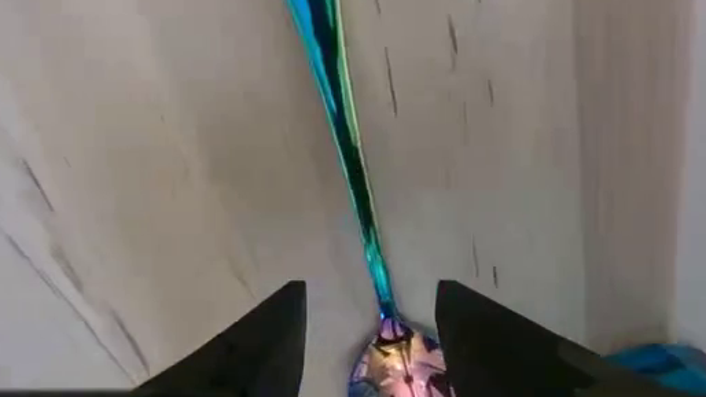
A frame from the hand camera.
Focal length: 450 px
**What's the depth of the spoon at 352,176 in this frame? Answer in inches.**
4.8 inches.

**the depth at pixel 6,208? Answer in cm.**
11.5 centimeters.

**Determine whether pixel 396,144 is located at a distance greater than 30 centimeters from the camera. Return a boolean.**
False

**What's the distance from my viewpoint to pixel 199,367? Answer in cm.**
6.1 centimeters.

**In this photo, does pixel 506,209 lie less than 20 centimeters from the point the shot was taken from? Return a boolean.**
True

